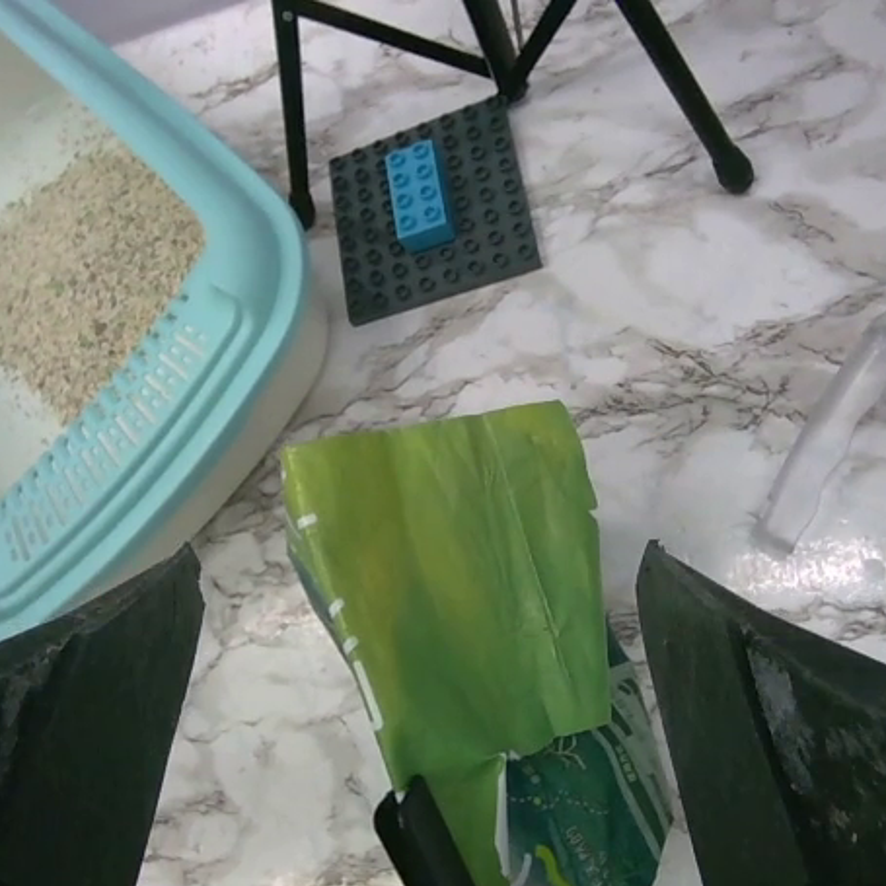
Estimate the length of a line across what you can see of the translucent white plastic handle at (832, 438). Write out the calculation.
True size ≈ 2.4 cm
Endpoints: (807, 423), (848, 448)
Apparent size = √((848 - 807)² + (448 - 423)²) = 48 px
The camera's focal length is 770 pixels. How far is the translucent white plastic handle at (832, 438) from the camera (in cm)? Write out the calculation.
Depth = focal length · true size / apparent size = 770 · 2.4 / 48 = 38.5 cm
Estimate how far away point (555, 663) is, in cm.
27.2
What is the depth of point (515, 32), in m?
0.489
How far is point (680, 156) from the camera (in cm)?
45.6
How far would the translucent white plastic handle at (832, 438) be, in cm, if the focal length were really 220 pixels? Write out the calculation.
Depth = focal length · true size / apparent size = 220 · 2.4 / 48 = 11.0 cm
